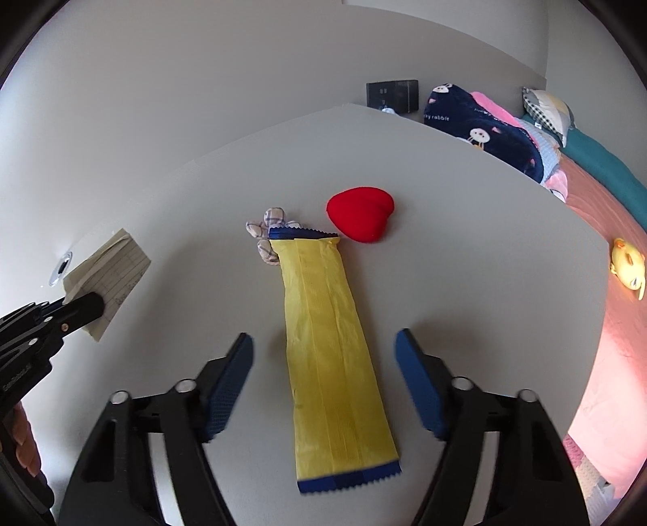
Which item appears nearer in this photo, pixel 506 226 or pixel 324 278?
pixel 324 278

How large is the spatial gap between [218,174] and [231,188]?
48 mm

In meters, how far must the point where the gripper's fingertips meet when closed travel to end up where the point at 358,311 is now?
0.026

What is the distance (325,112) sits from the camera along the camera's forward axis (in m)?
0.369

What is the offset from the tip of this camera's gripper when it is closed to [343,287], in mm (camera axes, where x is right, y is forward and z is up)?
(10, 0, 29)

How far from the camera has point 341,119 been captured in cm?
34.0

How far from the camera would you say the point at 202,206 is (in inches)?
8.92

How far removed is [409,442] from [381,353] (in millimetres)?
50

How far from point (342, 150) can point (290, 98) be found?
0.597 feet

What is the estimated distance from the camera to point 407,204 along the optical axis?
193mm

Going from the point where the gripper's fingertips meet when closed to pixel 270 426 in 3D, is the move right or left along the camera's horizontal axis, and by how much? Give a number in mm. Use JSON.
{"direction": "left", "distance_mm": 27}

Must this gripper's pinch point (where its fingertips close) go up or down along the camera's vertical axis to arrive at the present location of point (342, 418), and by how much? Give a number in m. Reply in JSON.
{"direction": "down", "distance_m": 0.023}

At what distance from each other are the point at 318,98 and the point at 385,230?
13.34 inches

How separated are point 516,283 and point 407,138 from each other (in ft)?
0.766

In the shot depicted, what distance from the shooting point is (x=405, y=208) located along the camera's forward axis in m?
0.191

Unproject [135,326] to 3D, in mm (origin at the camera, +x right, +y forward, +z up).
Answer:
(-144, 147, -41)

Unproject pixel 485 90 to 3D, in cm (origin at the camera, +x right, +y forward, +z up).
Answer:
(63.9, 61.5, 71.7)

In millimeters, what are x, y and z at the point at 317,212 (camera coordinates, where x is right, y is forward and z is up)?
(-5, 197, 48)

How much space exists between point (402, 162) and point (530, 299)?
0.184m

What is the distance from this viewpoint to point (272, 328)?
139 millimetres

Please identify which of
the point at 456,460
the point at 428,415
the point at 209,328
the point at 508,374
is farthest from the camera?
the point at 209,328

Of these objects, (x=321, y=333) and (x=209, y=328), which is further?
(x=209, y=328)

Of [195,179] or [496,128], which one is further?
[496,128]

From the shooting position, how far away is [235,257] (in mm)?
177

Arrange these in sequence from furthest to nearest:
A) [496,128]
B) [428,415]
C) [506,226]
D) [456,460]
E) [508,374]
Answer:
[496,128] > [506,226] > [508,374] > [428,415] > [456,460]

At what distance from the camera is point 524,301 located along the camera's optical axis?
12.8 centimetres

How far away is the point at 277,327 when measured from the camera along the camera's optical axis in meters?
0.139
